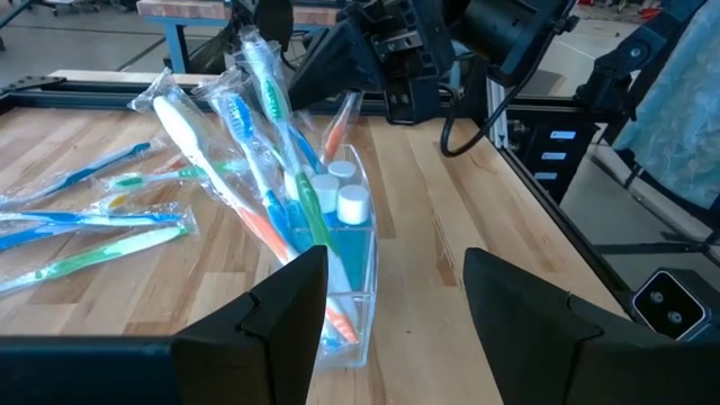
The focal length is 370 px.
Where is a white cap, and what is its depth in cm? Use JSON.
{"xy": [353, 213], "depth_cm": 24.4}
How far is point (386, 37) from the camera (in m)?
0.26
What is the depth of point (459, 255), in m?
0.35
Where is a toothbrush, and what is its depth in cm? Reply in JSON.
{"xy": [149, 240], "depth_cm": 33.6}
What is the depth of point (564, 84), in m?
3.33
